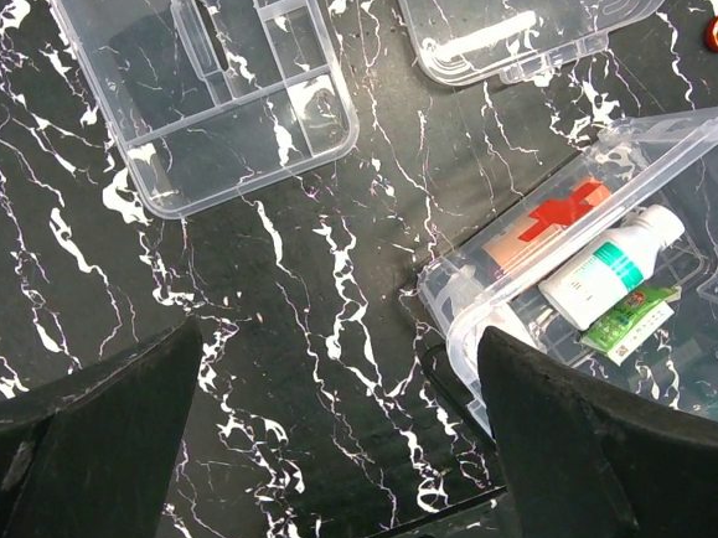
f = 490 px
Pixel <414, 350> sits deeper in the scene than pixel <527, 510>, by 11 inches.
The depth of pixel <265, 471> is 16 inches.
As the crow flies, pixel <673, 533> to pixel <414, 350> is 13 inches.
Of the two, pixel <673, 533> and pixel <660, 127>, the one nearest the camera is pixel <673, 533>.
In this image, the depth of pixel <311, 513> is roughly 17 inches.
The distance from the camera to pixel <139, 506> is 4 inches.
